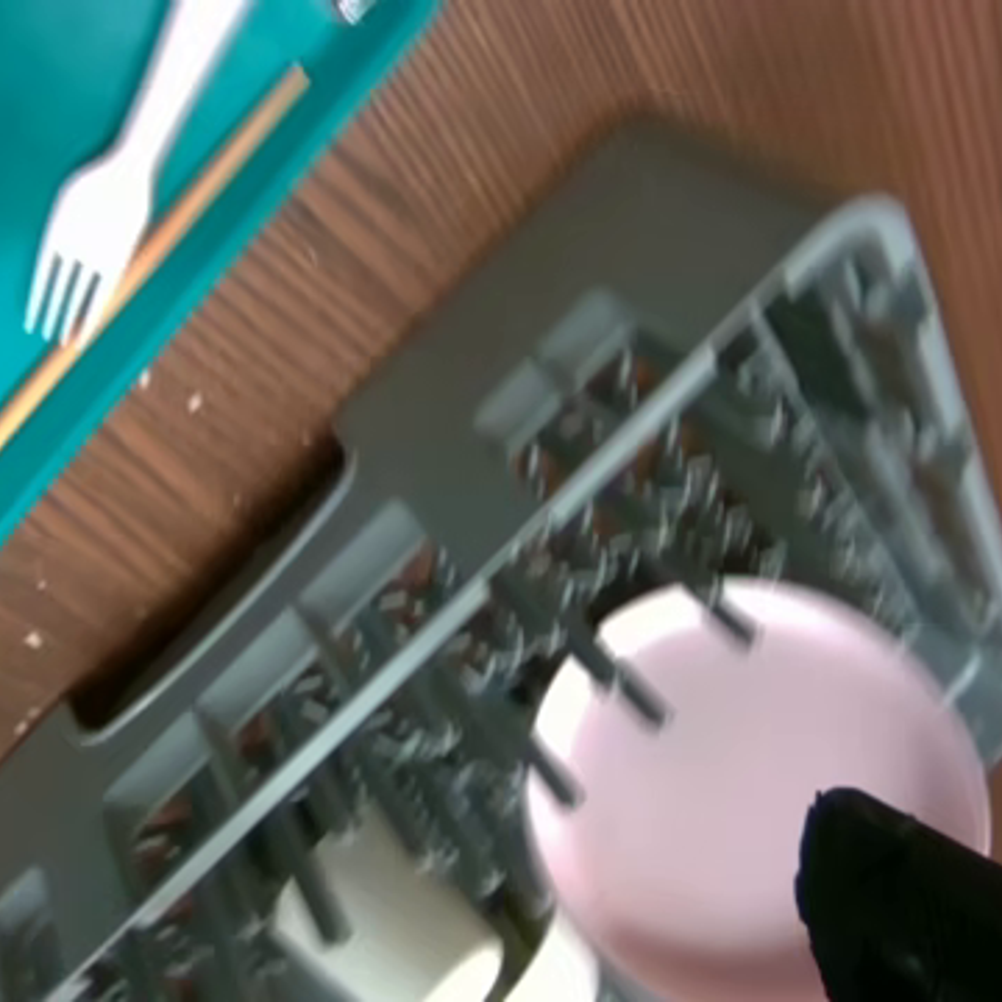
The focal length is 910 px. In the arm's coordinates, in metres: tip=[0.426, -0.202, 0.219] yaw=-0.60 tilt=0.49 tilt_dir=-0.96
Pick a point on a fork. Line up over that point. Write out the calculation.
Fork: at (101, 210)
Where the gripper would land: (28, 211)
Gap right in the image: about 0.019 m
Gap up in the image: about 0.000 m
Image right, in the arm's axes = (cos(yaw), sin(yaw)) = (cos(-0.60), sin(-0.60)) = (0.825, -0.565)
Image up, in the arm's axes = (-sin(yaw), cos(yaw)) = (0.565, 0.825)
Move = gap right * image right + gap up * image up = 0.019 * (0.825, -0.565) + 0.000 * (0.565, 0.825) = (0.016, -0.011) m
Goal = tip + move = (0.426, -0.202) + (0.016, -0.011) = (0.442, -0.213) m
Length of the move = sqrt(0.016^2 + (-0.011)^2) = 0.019 m
Lined up before moving (within 0.02 m)? 0.019 < 0.02, so yes
